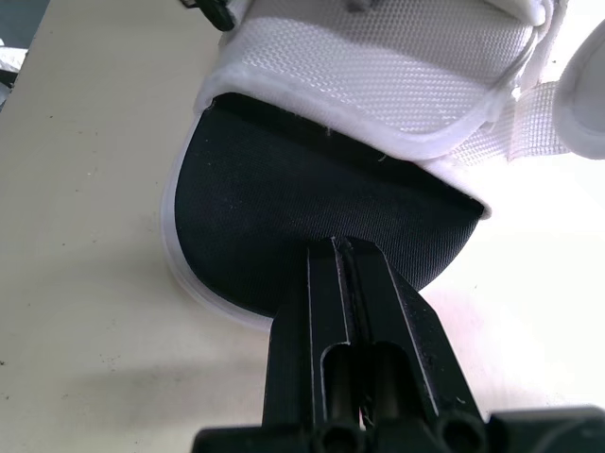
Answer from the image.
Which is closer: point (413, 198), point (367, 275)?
point (367, 275)
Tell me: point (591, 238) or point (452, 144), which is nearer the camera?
point (452, 144)
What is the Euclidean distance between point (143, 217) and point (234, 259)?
3.9 centimetres
